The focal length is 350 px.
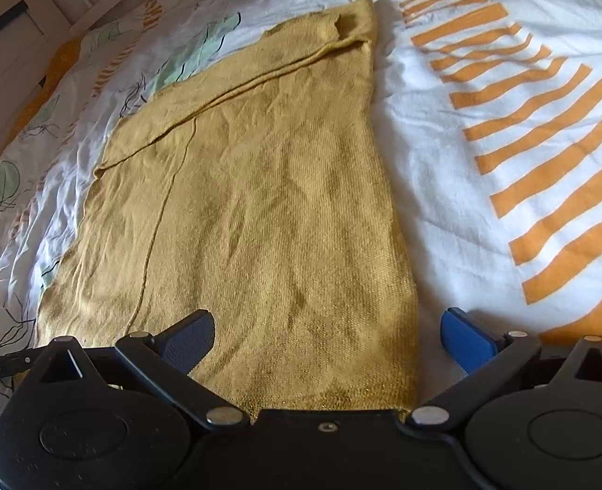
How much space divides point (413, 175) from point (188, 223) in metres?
0.164

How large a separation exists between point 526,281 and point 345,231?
9.8 centimetres

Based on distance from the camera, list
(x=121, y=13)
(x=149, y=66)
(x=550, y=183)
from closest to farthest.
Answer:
(x=550, y=183) < (x=149, y=66) < (x=121, y=13)

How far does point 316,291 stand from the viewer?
0.175 meters

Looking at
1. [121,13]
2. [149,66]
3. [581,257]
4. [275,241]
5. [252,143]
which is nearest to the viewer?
[581,257]

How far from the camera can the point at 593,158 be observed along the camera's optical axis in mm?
103

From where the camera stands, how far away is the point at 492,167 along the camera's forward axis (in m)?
0.159

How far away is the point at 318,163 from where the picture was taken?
22.5 cm

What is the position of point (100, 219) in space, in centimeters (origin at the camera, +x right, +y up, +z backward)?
(-23.5, 2.7, -35.9)

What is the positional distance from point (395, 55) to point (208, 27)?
550 mm

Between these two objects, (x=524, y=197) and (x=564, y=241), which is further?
(x=524, y=197)

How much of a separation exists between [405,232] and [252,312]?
0.303 ft

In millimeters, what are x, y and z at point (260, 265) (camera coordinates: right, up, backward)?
(-24, -12, -206)

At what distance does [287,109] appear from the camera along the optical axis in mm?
283

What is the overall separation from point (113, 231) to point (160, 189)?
73 mm

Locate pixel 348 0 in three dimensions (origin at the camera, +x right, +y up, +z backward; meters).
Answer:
(0.059, 0.334, -0.391)

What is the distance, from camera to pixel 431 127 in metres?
0.203

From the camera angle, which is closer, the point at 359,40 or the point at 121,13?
the point at 359,40

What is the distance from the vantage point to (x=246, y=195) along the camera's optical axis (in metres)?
0.242

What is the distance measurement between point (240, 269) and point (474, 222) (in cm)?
13.6

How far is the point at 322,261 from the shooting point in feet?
0.600

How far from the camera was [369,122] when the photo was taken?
22.6cm

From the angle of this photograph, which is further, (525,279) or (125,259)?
(125,259)
